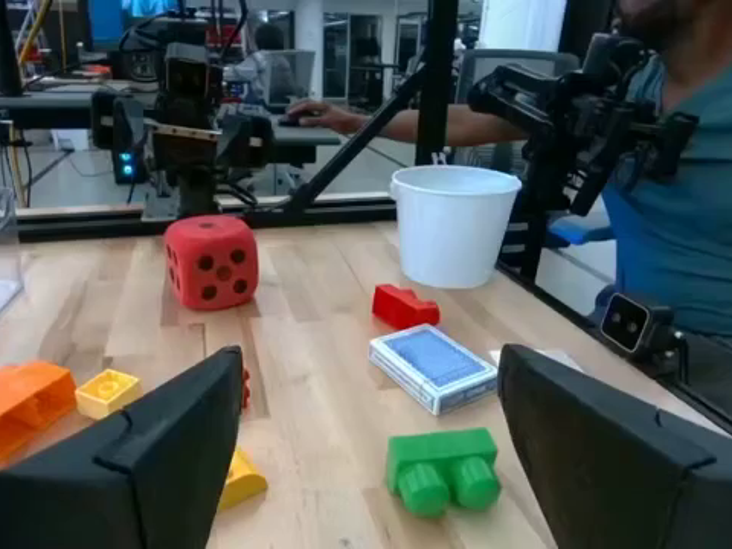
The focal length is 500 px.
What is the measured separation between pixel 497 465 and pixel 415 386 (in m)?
0.09

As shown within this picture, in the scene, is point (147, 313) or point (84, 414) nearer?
point (84, 414)

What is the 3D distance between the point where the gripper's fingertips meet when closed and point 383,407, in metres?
0.28

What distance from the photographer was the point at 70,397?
0.35 metres

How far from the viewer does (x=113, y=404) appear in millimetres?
335

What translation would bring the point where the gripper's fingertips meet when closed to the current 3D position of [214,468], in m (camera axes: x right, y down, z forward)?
(-0.029, 0.014, -0.025)

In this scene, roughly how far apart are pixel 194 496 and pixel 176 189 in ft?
2.54

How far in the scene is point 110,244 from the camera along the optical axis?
26.02 inches

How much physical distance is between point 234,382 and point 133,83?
1.40 metres

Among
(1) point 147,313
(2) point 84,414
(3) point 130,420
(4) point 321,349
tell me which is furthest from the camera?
(1) point 147,313

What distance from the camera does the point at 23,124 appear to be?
1084mm

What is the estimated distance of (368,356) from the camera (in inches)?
17.46

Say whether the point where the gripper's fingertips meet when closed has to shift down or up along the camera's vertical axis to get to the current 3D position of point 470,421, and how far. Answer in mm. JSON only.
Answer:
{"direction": "down", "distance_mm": 87}

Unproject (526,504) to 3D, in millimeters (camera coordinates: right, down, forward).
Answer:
(94, 135, 296)

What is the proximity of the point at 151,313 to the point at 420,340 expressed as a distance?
27.5 centimetres

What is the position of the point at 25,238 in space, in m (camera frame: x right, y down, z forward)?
(-0.478, -0.050, 0.657)

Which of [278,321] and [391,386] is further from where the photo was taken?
[278,321]

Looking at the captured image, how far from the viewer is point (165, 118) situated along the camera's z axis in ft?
1.72

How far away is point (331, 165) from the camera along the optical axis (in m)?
0.78

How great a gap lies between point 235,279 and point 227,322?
44mm

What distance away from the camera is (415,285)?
1.941ft

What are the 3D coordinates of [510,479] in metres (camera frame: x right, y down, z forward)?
(0.089, 0.128, 0.313)

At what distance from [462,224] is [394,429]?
0.27 m

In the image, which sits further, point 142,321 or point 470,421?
point 142,321

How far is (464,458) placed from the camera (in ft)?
0.96

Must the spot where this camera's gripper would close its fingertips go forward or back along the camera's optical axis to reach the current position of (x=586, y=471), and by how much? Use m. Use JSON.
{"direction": "back", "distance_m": 0.032}

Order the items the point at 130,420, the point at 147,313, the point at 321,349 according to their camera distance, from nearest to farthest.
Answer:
1. the point at 130,420
2. the point at 321,349
3. the point at 147,313
